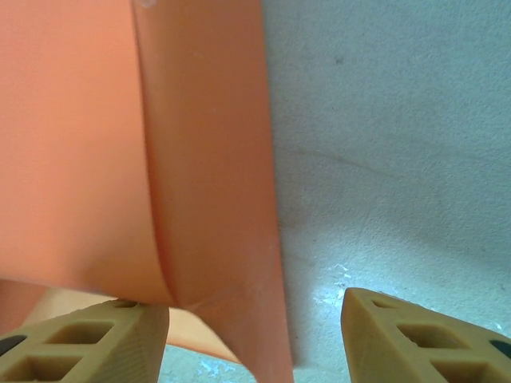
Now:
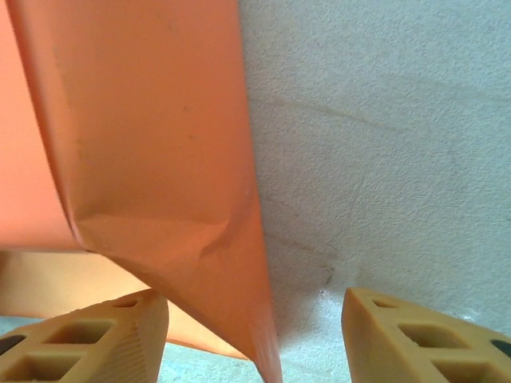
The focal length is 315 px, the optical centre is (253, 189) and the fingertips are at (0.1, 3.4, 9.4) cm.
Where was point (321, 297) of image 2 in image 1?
[333, 307]
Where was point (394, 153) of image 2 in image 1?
[392, 194]
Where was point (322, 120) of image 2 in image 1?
[335, 167]
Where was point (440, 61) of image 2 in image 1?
[428, 125]
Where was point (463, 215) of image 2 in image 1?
[448, 245]
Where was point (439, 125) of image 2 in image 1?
[428, 175]
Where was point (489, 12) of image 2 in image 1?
[464, 92]
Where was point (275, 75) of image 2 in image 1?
[298, 130]
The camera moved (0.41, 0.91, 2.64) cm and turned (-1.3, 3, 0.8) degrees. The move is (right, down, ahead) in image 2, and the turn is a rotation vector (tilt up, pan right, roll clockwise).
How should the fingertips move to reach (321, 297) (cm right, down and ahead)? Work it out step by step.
In image 1: (333, 307)
Lens distortion: small
Corrected for the turn = (333, 307) rotated by (1.3, -3, -0.8) degrees = (317, 297)
Disparity in x = 317 − 321 = -4 px, too small to triangulate
Depth ≈ 10.6 cm
Right of the camera = (x − centre x) × depth ÷ focal length = (321 − 253) × 10.6 ÷ 315 = 2.3 cm
Down from the camera = (y − centre y) × depth ÷ focal length = (297 − 189) × 10.6 ÷ 315 = 3.6 cm
Offset = (right, down, depth) − fingertips = (2.3, 3.6, 10.6) − (0.1, 3.4, 9.4) = (2.2, 0.2, 1.2) cm
Between the fingers? maybe
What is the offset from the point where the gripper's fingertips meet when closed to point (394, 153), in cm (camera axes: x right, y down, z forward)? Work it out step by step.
In image 1: (392, 194)
Lens distortion: small
Corrected for the turn = (392, 194) rotated by (1.3, -3, -0.8) degrees = (373, 185)
Disparity in y = 185 − 153 = 32 px
Pixels from centre = 185 − 189 = -4 px
Depth = (focal length × move down − pixels from centre × move ahead) ÷ disparity = (315 × 0.91 − (-4) × 2.64) ÷ 32 = (286.65 − (-10.56)) ÷ 32 = 297.21 ÷ 32 = 9.3 cm
Right of the camera = (x − centre x) × depth ÷ focal length = (394 − 253) × 9.3 ÷ 315 = 4.2 cm
Down from the camera = (y − centre y) × depth ÷ focal length = (153 − 189) × 9.3 ÷ 315 = -1.1 cm
Offset = (right, down, depth) − fingertips = (4.2, -1.1, 9.3) − (0.1, 3.4, 9.4) = (4.1, -4.5, -0.1) cm
Between the fingers? no
